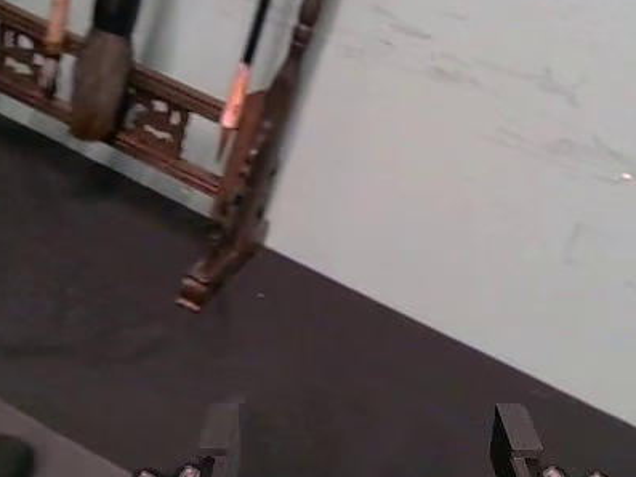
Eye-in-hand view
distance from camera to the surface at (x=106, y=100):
36.5 cm
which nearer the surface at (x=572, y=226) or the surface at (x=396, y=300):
the surface at (x=572, y=226)
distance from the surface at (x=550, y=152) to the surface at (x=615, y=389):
16.4 cm
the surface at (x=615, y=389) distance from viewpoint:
40.4 cm
